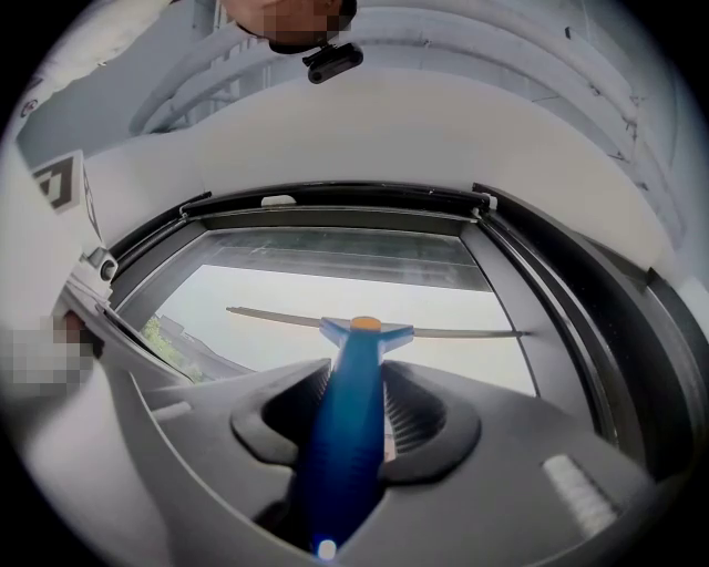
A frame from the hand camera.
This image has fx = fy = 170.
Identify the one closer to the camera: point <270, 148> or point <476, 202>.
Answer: point <476, 202>
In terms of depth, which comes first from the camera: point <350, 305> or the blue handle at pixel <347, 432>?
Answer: blue handle at pixel <347, 432>
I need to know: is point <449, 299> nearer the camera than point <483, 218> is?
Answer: yes
